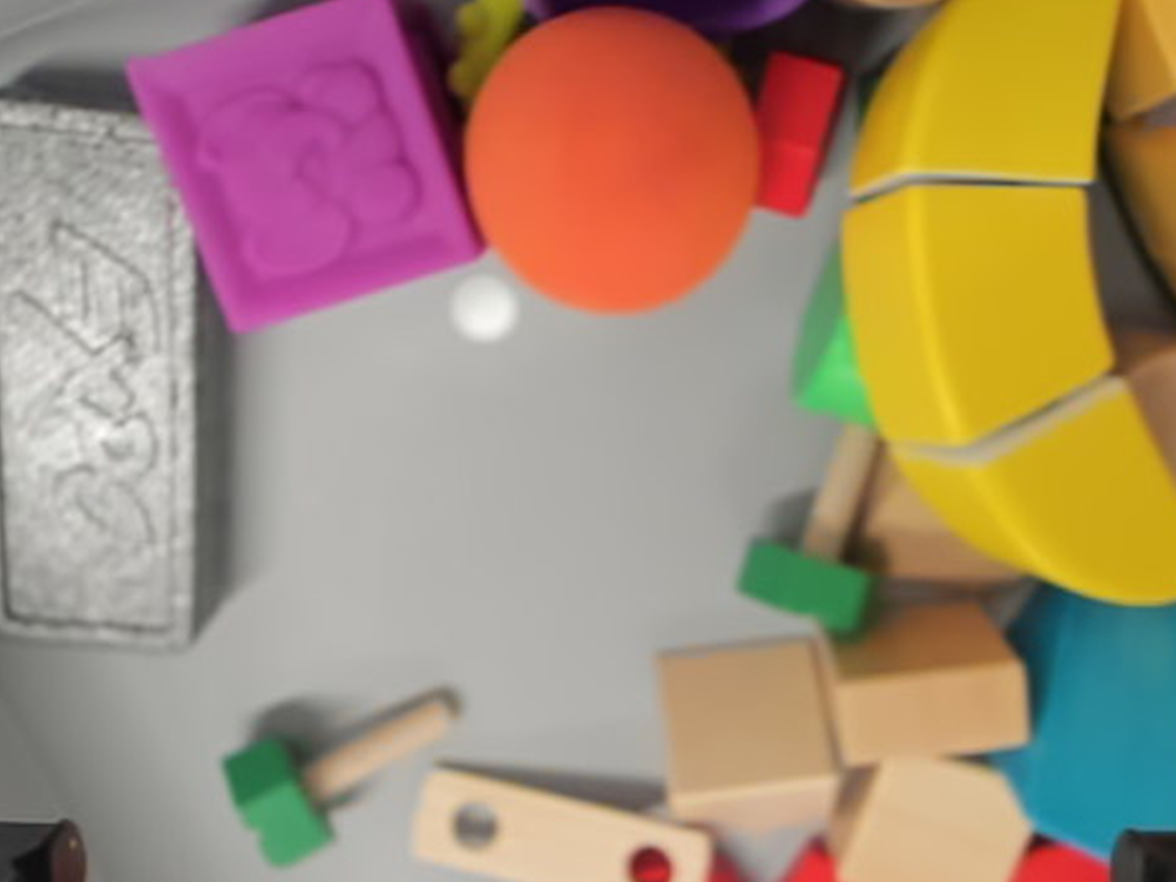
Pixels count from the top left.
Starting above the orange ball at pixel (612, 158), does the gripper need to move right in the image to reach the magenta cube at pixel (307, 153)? No.
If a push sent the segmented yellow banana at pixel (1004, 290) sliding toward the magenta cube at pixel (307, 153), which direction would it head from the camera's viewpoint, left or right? Left.
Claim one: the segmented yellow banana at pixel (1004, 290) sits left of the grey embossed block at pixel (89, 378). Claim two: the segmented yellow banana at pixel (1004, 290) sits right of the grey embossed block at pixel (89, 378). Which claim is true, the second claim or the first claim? The second claim.
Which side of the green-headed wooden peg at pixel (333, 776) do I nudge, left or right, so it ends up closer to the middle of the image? Left.
